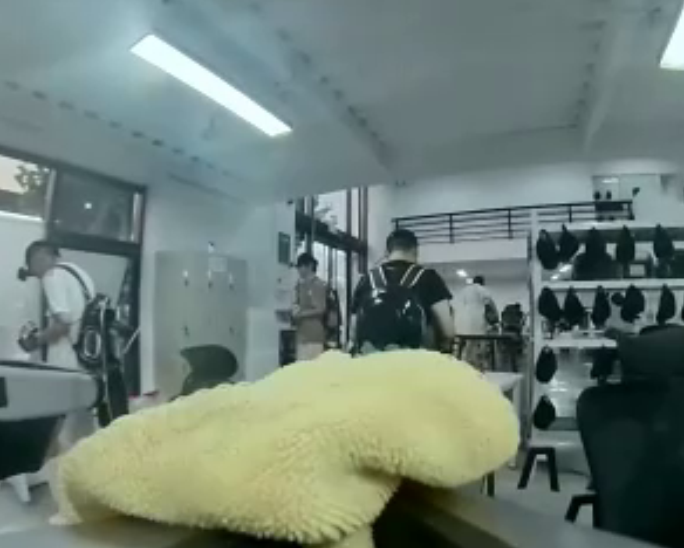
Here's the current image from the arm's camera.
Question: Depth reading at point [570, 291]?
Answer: 7.2 ft

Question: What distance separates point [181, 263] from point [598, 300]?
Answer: 11.6 ft

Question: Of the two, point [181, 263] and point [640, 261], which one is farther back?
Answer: Point [181, 263]

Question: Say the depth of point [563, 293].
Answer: 7.4 ft

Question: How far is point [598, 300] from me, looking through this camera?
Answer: 7.0 ft

